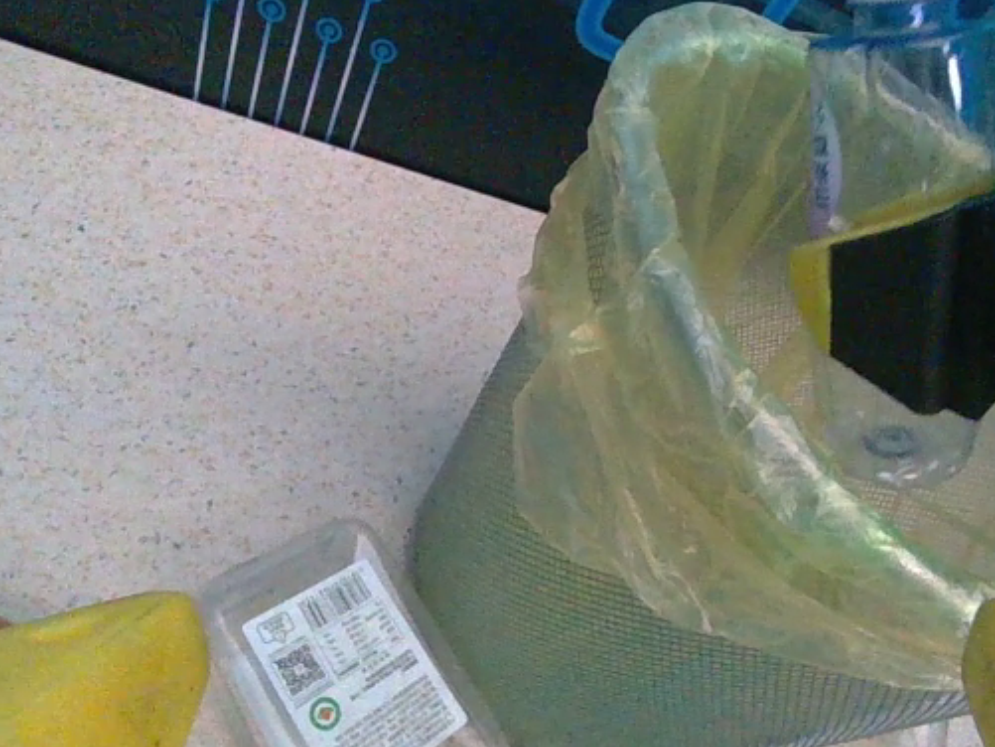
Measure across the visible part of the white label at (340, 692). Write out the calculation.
Actual size ≈ 5.8 cm
Opposite edges: (294, 722), (420, 644)
Size in pixels = sqrt((420 - 294)^2 + (722 - 644)^2) = 148 px
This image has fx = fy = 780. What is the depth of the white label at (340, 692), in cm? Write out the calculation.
Distance from the camera = focal length * actual size / size in pixels = 780 * 5.8 / 148 = 30.6 cm
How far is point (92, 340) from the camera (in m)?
0.404
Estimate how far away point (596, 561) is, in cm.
21.8
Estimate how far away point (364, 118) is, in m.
0.564
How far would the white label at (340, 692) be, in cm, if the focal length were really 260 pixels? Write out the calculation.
Distance from the camera = focal length * actual size / size in pixels = 260 * 5.8 / 148 = 10.2 cm
